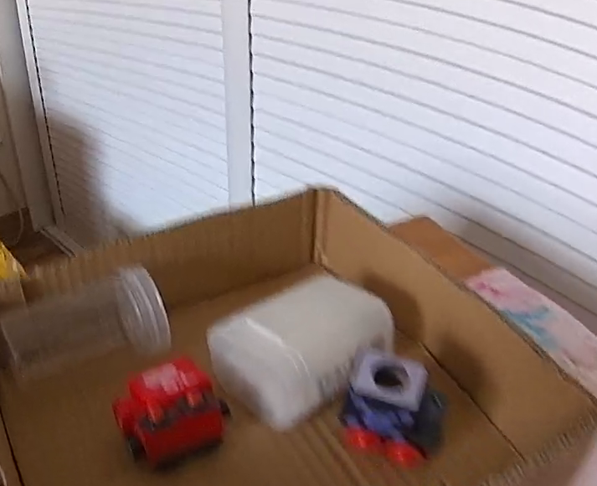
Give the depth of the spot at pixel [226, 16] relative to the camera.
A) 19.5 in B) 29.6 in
B
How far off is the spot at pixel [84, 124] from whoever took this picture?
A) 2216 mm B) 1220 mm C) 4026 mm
B
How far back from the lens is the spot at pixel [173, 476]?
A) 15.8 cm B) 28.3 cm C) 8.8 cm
B
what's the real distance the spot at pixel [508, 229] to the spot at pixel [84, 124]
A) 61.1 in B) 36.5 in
B
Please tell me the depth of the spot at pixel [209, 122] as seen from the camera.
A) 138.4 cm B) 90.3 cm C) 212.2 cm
B
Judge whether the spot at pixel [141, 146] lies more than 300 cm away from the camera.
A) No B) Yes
A
